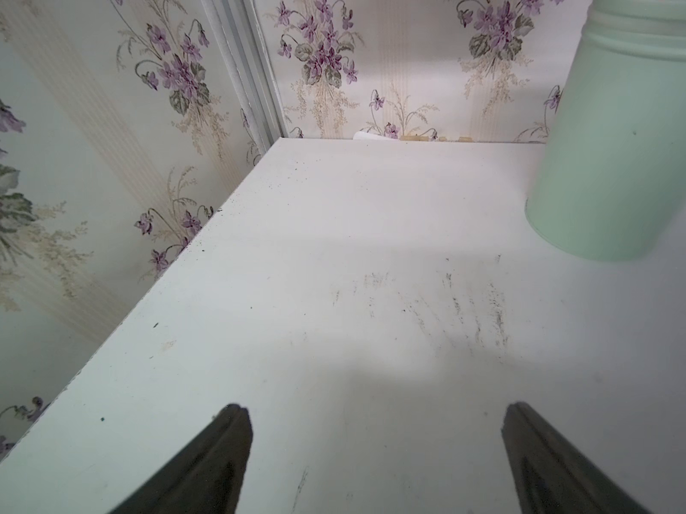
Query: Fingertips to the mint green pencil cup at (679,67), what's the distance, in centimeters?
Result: The distance from the fingertips to the mint green pencil cup at (679,67) is 21.0cm.
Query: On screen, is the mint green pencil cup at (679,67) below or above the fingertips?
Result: In the photo, the mint green pencil cup at (679,67) is above the fingertips.
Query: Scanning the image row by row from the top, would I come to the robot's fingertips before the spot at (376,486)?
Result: Yes.
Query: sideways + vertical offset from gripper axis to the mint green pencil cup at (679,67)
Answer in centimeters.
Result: To center the mint green pencil cup at (679,67) on the tool axis, the gripper moves 15.1cm right and 10.1cm up.
